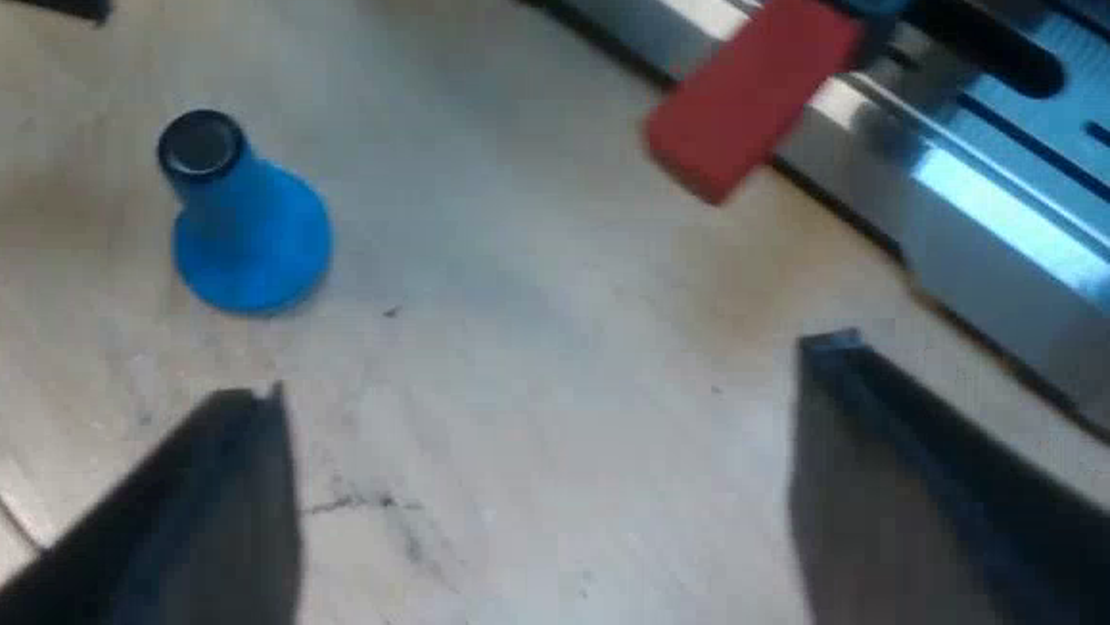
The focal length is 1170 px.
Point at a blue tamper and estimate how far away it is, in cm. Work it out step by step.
Pixel: (244, 232)
Endpoints: (175, 221), (321, 199)
Span in pixels = sqrt((321 - 175)^2 + (221 - 199)^2) = 148 px
Physical span: about 4.6 cm
Depth = focal length * physical span / span in pixels = 1170 * 4.6 / 148 = 36.4 cm
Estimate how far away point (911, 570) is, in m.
0.091
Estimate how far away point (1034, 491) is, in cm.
8.5
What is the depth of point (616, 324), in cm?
37.2
